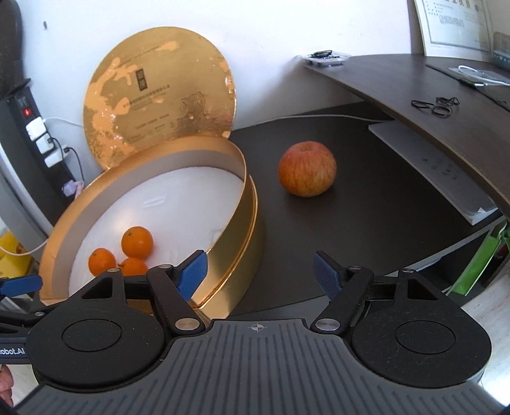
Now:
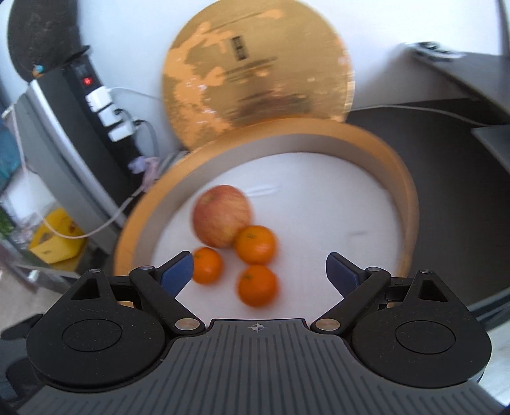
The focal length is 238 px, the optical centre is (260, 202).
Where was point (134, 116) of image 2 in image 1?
[64, 143]
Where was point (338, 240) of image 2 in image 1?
[203, 236]
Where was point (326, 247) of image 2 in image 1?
[193, 243]
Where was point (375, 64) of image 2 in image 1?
[269, 80]
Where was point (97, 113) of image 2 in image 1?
[35, 142]
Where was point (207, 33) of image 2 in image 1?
[117, 67]
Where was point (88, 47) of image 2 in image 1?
[29, 80]
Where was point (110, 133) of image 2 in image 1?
[45, 160]
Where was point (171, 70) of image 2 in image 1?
[89, 102]
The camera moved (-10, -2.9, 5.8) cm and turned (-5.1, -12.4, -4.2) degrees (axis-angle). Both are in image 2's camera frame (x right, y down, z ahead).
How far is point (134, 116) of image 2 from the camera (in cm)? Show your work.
Match in image 1: (64, 143)
Lens distortion: too large to triangulate
Depth by eye ≈ 55.8 cm
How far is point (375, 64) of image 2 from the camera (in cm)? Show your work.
Match in image 1: (269, 80)
Lens distortion: too large to triangulate
Depth by eye ≈ 41.7 cm
